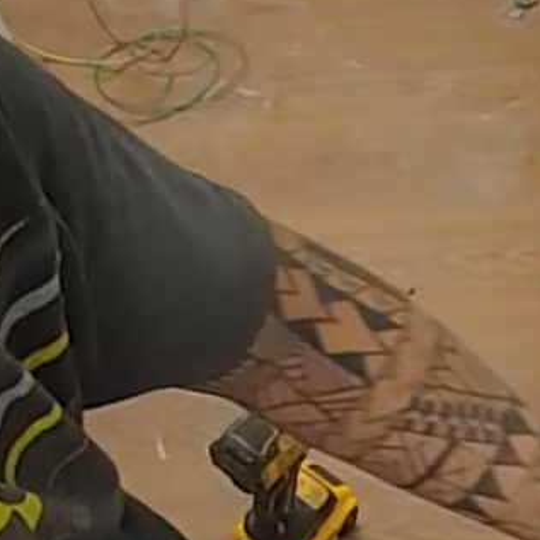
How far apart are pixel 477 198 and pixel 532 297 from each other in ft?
0.547

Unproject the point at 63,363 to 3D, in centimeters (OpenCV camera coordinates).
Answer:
(-6.5, 3.0, 32.9)

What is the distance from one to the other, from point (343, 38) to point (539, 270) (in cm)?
51.3

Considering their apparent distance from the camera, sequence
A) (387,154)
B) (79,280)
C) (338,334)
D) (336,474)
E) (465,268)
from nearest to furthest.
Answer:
(79,280)
(338,334)
(336,474)
(465,268)
(387,154)

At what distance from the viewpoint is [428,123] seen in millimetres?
1415

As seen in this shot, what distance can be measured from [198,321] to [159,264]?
0.039 metres

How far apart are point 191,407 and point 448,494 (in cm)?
62.8

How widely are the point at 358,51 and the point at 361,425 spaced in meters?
1.101

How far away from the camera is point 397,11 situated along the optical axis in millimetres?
1543

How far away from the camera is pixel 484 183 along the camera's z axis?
133.5 centimetres

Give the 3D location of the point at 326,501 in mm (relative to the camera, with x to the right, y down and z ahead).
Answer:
(55, 224, 998)

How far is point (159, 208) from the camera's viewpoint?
0.383 m

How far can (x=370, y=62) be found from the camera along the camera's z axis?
1493 millimetres

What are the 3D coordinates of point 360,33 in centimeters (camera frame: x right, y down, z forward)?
(13.9, -36.5, 153.3)

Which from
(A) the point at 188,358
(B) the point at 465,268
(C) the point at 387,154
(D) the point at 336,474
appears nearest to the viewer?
(A) the point at 188,358

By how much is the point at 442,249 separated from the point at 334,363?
0.828 metres

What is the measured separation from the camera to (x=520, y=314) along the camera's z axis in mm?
1214

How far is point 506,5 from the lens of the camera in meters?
1.540

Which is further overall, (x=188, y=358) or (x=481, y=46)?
(x=481, y=46)

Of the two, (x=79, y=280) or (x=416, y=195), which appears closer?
(x=79, y=280)

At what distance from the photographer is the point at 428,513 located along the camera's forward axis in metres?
1.052

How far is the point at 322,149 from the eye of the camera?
142.6 centimetres
